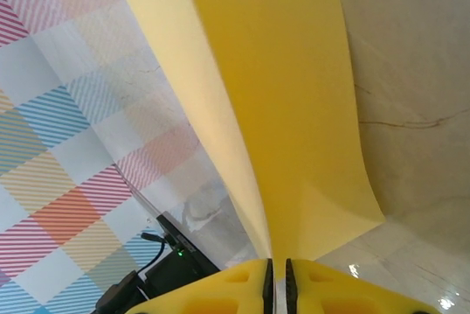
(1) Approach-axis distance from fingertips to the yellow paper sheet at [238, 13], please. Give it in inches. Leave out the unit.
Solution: 0.4
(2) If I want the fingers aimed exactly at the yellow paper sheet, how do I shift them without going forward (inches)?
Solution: 0.4 left; 2.6 up
